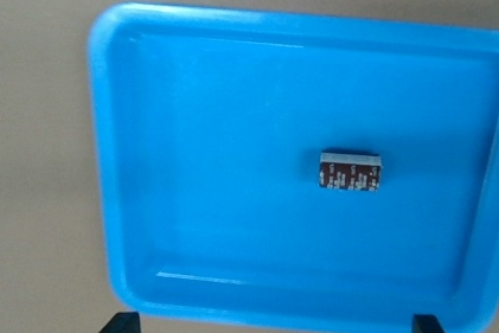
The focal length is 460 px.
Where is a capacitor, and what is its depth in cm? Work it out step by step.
Location: (350, 173)
Endpoints: (318, 169), (381, 173)
Size in the image = √((381 − 318)² + (173 − 169)²) = 63 px
True size ≈ 4.7 cm
Distance = focal length × true size ÷ size in the image = 460 × 4.7 ÷ 63 = 34.3 cm
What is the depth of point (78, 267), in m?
0.422
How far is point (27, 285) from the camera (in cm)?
43.1
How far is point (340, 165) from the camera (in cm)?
34.5
